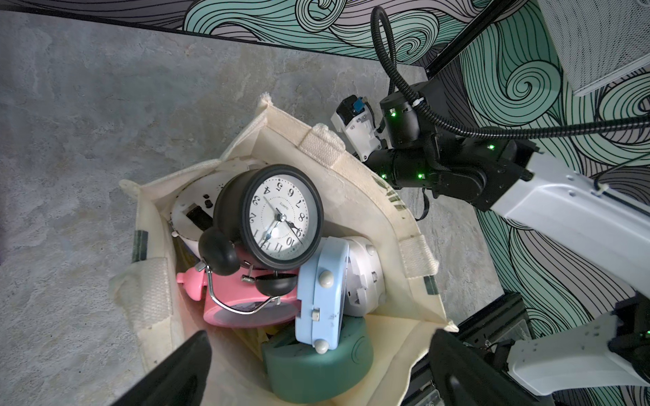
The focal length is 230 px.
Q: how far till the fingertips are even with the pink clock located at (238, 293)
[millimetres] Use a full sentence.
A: Moving straight along its axis, the tool tip reaches the level of the pink clock located at (238, 293) after 89 mm.
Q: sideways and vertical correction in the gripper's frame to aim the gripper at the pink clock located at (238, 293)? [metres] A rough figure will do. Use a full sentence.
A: Aligning the claw with the pink clock located at (238, 293) in the tool frame takes 0.08 m to the left and 0.07 m down.
